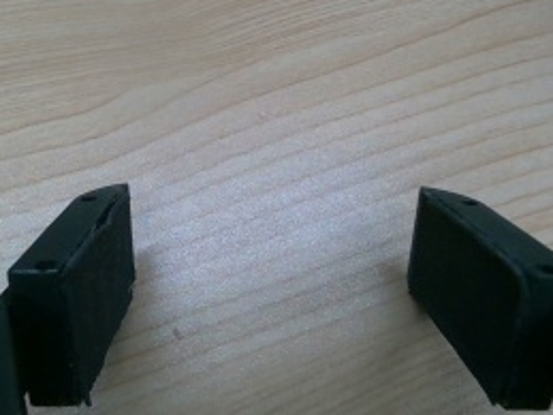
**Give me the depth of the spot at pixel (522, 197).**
The depth is 12.8 centimetres.

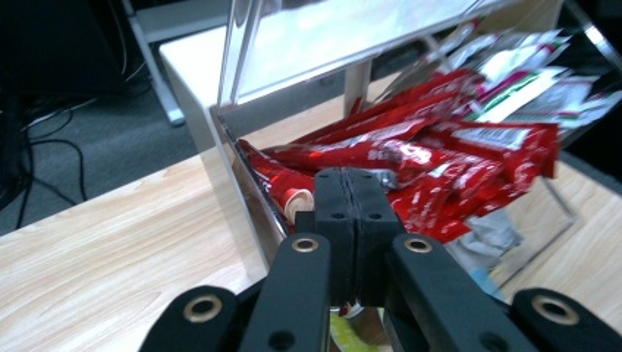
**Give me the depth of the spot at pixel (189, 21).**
The depth is 160.8 centimetres.

